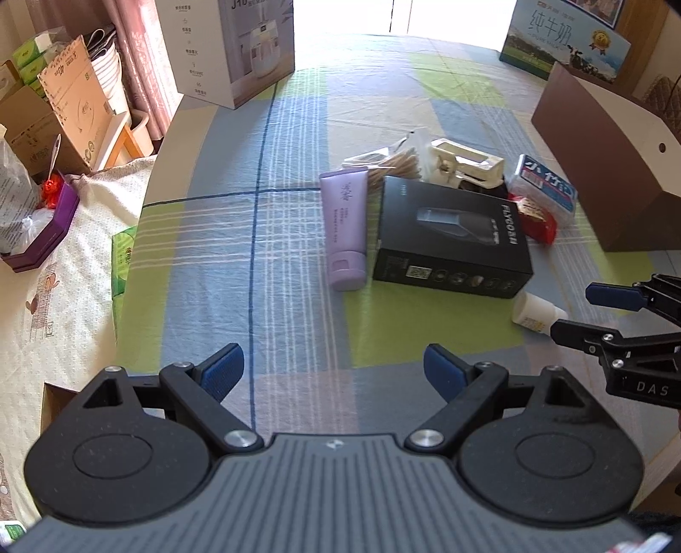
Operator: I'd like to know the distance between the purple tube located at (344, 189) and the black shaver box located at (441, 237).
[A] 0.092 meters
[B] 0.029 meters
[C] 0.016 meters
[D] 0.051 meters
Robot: A
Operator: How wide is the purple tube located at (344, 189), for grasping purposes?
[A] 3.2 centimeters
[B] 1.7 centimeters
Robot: A
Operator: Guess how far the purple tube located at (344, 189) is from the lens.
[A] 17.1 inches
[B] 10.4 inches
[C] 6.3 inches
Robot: B
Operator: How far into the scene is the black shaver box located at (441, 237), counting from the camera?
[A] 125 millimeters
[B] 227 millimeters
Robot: B
